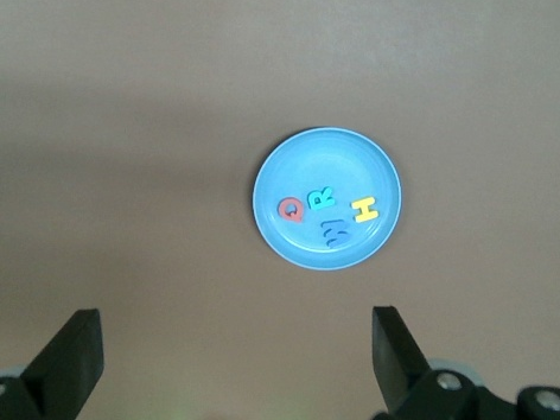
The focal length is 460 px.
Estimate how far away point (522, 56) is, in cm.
59.9
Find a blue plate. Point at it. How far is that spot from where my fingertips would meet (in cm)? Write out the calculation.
Where the fingertips would meet: pixel (238, 313), depth: about 16.4 cm
Blue plate: pixel (328, 185), depth: about 62.7 cm
Forward = object depth - fingertip depth = 62.7 - 16.4 = 46.3 cm
Right of the fingertips: about 9.2 cm
Down from the fingertips: about -0.7 cm
Distance = sqrt(forward^2 + right^2 + down^2) = sqrt(46.3^2 + 9.2^2 + (-0.7)^2) = 47.2 cm
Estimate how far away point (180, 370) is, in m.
0.69
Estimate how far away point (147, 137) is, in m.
0.62
